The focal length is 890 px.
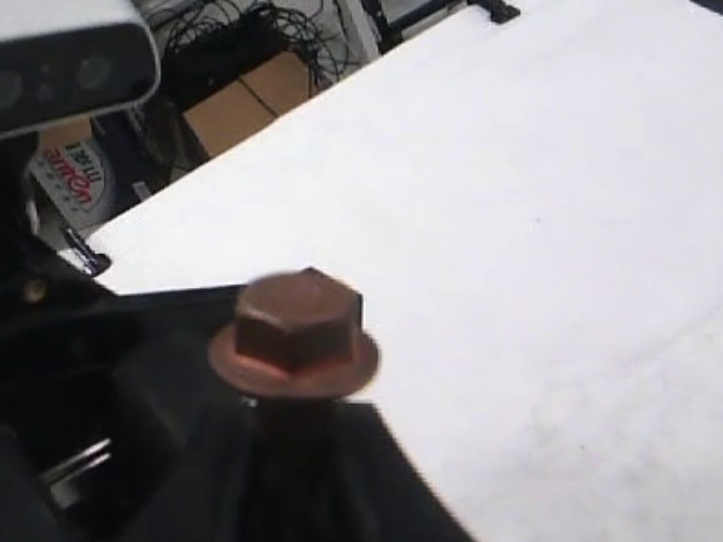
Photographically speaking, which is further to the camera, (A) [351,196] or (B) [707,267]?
(A) [351,196]

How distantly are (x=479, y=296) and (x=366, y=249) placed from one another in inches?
3.94

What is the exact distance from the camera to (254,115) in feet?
6.39

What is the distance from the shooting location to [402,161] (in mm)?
676

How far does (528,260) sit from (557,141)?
0.367 feet

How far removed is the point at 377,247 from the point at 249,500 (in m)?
0.51

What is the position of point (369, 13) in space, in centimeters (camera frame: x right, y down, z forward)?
(2.1, -63.1, 217.7)

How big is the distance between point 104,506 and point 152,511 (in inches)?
4.34

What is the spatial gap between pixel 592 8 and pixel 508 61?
0.267ft

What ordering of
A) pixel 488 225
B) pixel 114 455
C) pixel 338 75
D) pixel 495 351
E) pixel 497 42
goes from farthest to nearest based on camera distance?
pixel 338 75
pixel 497 42
pixel 488 225
pixel 495 351
pixel 114 455

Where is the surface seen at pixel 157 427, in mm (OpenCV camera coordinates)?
(-38, 29, 167)

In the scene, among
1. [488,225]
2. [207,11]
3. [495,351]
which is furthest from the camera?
[207,11]

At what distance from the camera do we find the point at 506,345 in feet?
1.71

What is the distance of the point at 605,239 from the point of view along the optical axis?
0.55 meters

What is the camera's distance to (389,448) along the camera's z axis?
0.10 m

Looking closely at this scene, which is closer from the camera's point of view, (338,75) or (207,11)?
(338,75)

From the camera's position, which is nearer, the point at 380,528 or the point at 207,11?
the point at 380,528

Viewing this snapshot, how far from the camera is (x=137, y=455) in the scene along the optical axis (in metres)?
0.17

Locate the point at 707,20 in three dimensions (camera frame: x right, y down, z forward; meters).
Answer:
(0.250, -0.182, 0.666)

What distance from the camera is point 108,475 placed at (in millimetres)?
187

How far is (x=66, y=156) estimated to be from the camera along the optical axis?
196.5cm

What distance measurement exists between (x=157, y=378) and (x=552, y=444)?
329mm

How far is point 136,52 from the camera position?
0.18 metres
